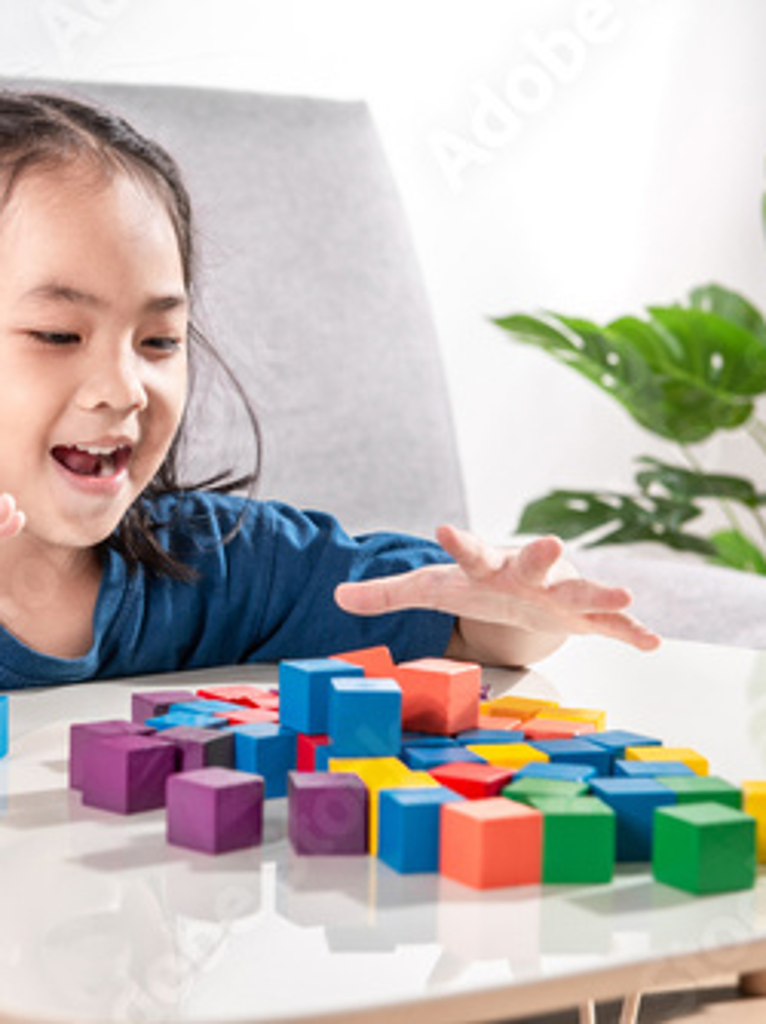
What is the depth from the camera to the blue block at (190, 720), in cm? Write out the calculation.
Edges: (146, 724), (223, 718)
Real size parallel to the image plane ≈ 4.4 cm
Apparent size = √((223 - 146)² + (724 - 718)²) = 77 px
Focal length ≈ 1560 px
Distance = focal length × real size / apparent size = 1560 × 4.4 / 77 = 89.1 cm
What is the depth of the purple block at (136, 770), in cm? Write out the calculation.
Edges: (82, 771), (177, 771)
Real size parallel to the image plane ≈ 4.7 cm
Apparent size = 177 - 82 = 95 px
Distance = focal length × real size / apparent size = 1560 × 4.7 / 95 = 77.2 cm
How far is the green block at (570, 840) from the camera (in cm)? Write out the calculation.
Edges: (575, 796), (574, 884)
Real size parallel to the image plane ≈ 3.7 cm
Apparent size = √((575 - 574)² + (884 - 796)²) = 88 px
Distance = focal length × real size / apparent size = 1560 × 3.7 / 88 = 65.6 cm
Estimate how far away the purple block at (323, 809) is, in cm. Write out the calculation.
Edges: (328, 772), (328, 856)
Real size parallel to the image plane ≈ 3.8 cm
Apparent size = 856 - 772 = 84 px
Distance = focal length × real size / apparent size = 1560 × 3.8 / 84 = 70.6 cm
